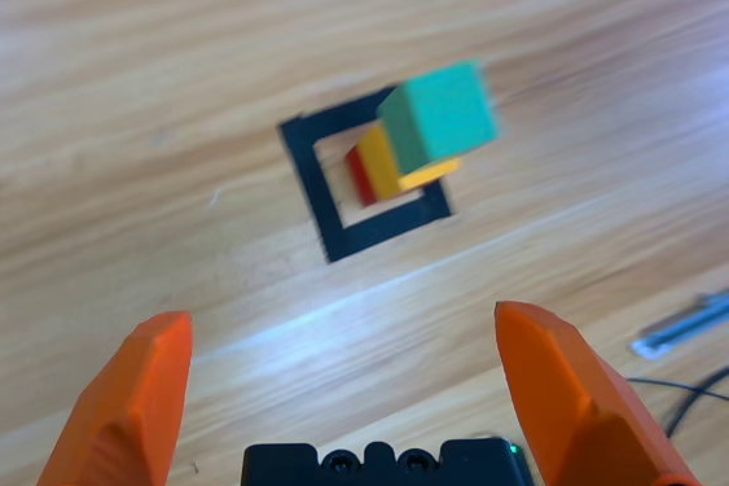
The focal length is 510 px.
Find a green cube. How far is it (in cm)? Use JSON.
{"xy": [437, 117], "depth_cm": 24.6}
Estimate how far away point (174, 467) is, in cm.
34.2
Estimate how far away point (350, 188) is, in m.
0.360
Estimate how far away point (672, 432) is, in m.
0.415
